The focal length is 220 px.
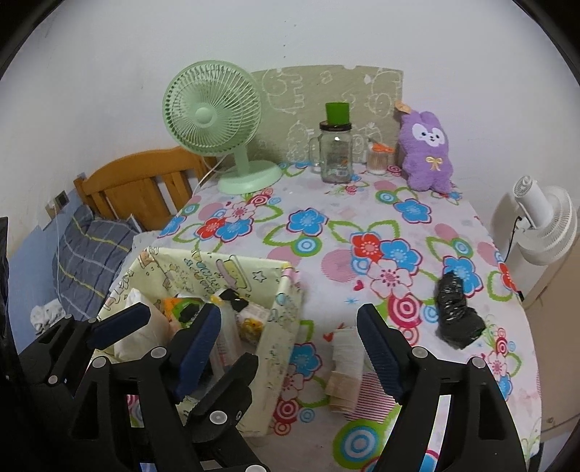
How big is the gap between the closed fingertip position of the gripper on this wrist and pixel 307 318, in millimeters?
141

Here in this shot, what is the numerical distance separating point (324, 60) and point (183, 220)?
51.7cm

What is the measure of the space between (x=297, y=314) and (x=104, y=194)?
45.80 inches

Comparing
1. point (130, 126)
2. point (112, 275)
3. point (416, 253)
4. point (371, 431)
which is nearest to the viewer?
point (371, 431)

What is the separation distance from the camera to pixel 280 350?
168mm

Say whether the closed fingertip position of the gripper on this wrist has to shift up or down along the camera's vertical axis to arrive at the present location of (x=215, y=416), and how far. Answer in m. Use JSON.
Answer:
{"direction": "down", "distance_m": 0.020}

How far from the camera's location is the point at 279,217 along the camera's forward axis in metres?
0.417

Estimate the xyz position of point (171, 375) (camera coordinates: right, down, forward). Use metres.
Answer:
(-0.044, 0.047, 0.065)

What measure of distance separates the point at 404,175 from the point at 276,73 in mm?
424

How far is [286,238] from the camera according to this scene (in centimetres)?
37.1

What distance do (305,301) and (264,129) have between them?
1.641ft

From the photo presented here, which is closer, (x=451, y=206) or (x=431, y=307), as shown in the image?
(x=431, y=307)

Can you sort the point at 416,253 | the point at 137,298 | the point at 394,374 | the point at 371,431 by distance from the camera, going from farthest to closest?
the point at 416,253
the point at 137,298
the point at 371,431
the point at 394,374

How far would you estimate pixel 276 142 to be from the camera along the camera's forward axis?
58.5 centimetres

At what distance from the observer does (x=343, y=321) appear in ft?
0.823

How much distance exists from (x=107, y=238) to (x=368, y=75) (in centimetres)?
107.7

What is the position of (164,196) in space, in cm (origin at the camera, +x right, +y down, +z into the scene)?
(-49.3, -20.7, 77.8)

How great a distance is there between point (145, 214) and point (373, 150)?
909 millimetres

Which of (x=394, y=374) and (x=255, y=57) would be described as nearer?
(x=394, y=374)

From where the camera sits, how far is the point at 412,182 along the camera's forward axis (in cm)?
43.8

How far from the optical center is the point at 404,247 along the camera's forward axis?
32.2cm

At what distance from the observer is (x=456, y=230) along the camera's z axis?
0.336m

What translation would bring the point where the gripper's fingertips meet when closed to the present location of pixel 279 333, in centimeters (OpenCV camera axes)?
(-0.8, 2.8, 3.3)

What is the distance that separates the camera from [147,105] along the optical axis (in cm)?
52.1

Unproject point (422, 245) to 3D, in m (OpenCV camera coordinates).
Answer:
(0.220, -0.005, 0.320)

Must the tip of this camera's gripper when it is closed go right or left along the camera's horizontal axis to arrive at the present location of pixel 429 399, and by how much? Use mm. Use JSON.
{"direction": "right", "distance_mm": 42}

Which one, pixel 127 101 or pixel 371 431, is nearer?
pixel 371 431
